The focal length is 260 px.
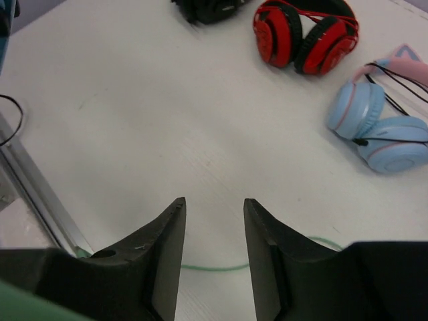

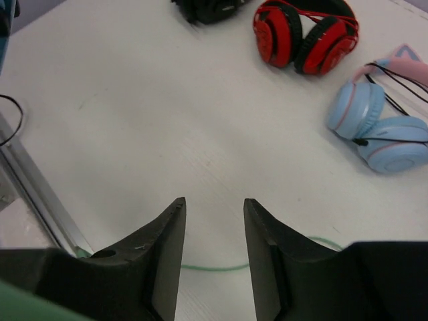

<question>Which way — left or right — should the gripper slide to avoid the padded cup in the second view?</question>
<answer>Left</answer>
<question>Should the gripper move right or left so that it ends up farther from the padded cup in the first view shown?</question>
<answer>Left</answer>
